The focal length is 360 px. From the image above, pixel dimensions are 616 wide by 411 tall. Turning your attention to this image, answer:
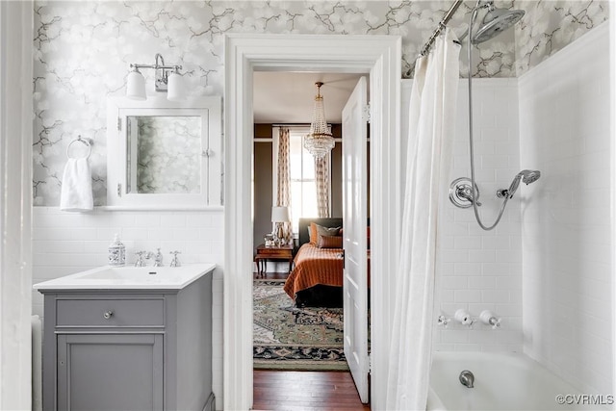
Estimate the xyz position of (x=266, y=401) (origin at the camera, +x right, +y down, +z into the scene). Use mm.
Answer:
(-273, 1280, 2352)

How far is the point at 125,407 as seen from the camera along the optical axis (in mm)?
1620

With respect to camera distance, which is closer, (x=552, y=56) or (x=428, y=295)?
(x=428, y=295)

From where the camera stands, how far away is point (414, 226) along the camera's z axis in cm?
155

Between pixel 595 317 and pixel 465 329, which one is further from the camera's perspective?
pixel 465 329

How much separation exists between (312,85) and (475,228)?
10.5 feet

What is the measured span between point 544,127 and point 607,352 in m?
1.09

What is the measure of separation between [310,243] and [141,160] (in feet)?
13.6

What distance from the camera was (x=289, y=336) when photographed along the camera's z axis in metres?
3.42

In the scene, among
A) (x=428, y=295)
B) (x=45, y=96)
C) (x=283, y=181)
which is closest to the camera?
(x=428, y=295)

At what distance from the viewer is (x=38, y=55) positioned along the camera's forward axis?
6.98 feet

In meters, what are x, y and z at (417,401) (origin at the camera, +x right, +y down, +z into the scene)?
(0.45, 0.80, 1.48)

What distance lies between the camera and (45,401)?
1.59 meters

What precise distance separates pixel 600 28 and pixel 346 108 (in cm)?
166

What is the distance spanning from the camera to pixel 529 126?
2004 mm

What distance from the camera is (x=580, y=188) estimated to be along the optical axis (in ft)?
5.30

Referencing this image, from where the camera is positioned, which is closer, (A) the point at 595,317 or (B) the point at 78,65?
(A) the point at 595,317

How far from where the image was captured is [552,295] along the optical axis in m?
1.83

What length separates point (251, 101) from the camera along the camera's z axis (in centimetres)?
219

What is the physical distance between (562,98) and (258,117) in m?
5.21

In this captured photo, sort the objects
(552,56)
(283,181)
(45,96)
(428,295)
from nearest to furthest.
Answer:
(428,295), (552,56), (45,96), (283,181)

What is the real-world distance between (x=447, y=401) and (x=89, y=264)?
2155 mm

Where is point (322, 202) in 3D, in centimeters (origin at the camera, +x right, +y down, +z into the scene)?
(27, -5, 665)
